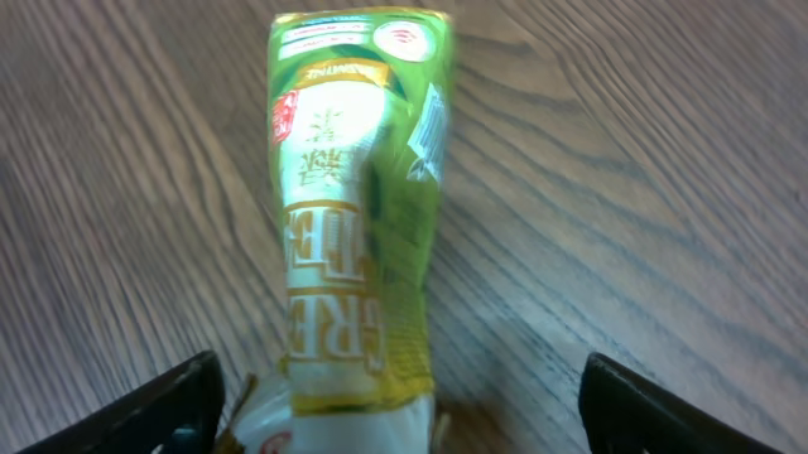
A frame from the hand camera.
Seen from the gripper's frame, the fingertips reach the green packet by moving 0.9 centimeters left, 6.6 centimeters up and 2.9 centimeters forward.
